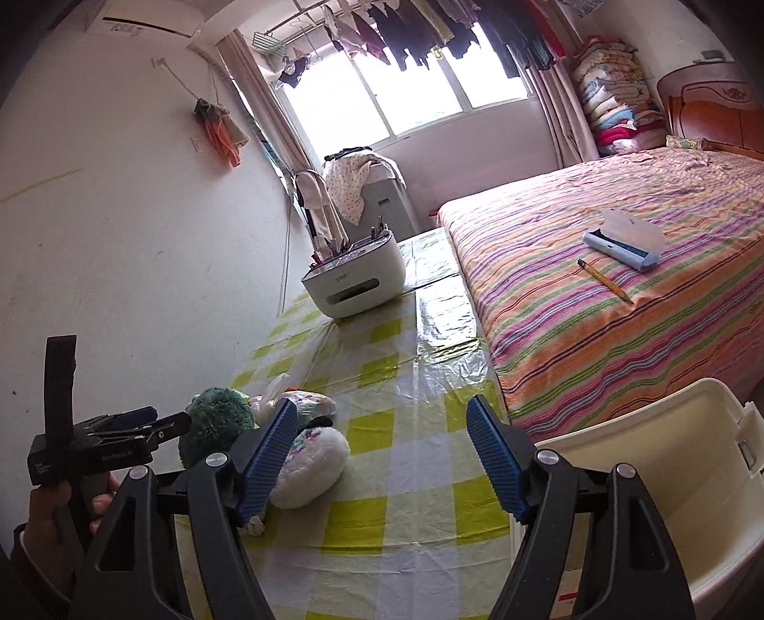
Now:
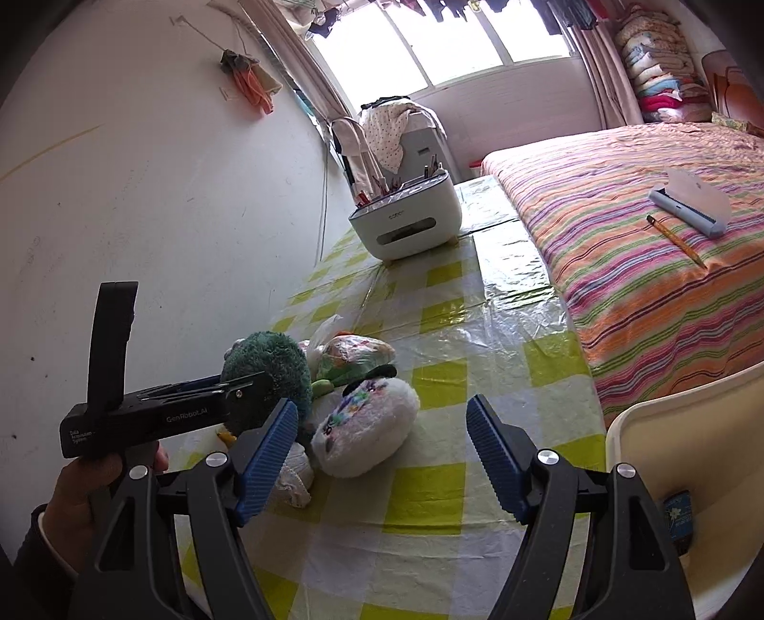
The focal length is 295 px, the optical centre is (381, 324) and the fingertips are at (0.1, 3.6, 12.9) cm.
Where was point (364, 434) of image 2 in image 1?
[300, 473]
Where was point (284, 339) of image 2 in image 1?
[227, 394]
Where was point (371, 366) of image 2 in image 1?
[314, 416]
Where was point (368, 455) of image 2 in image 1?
[306, 490]
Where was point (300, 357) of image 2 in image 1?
[241, 410]
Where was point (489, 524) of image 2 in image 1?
[404, 545]
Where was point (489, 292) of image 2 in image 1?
[421, 348]
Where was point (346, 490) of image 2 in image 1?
[292, 520]
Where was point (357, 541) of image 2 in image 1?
[301, 561]
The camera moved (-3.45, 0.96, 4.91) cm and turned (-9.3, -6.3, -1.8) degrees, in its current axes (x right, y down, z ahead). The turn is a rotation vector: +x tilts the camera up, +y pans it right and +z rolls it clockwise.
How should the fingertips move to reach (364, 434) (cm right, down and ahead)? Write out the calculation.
In image 1: (300, 473)
Lens distortion: too large to triangulate
Depth ≈ 19.6 cm
Right of the camera ≈ -1.2 cm
Down from the camera ≈ 7.7 cm
From the fingertips = (right, down, depth) - fingertips = (-1.2, 7.7, 19.6) - (0.1, 3.6, 12.9) = (-1.3, 4.1, 6.7) cm
Between the fingers? no
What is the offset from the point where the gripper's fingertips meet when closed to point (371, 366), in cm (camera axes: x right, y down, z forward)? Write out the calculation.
In image 1: (314, 416)
Lens distortion: too large to triangulate
Depth ≈ 29.7 cm
Right of the camera = (x - centre x) · depth / focal length = (371 - 381) · 29.7 / 295 = -1.0 cm
Down from the camera = (y - centre y) · depth / focal length = (366 - 324) · 29.7 / 295 = 4.2 cm
From the fingertips = (right, down, depth) - fingertips = (-1.0, 4.2, 29.7) - (0.1, 3.6, 12.9) = (-1.1, 0.6, 16.8) cm
Between the fingers? no
